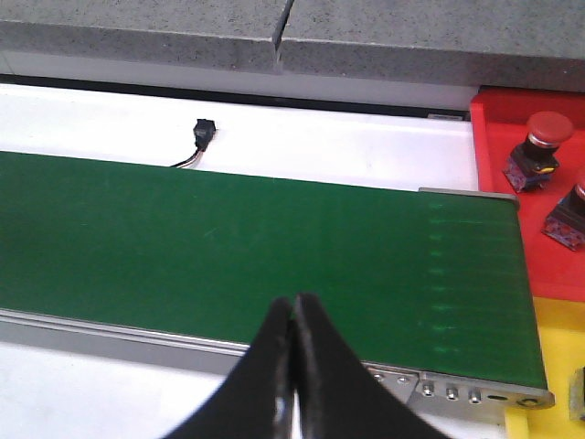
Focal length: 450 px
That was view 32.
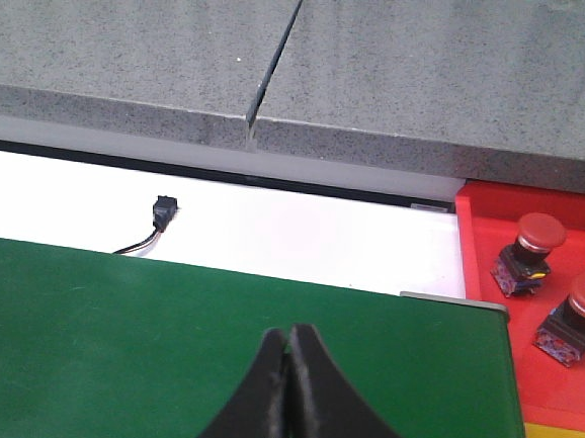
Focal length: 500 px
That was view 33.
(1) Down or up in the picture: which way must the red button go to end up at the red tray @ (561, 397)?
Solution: down
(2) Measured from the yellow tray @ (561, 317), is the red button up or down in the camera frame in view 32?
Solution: up
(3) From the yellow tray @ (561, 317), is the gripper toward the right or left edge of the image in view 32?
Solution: left
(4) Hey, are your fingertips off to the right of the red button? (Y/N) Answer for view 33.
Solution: N
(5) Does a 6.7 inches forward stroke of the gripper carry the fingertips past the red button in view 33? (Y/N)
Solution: N
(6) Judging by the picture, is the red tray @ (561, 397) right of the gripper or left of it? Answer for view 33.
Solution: right
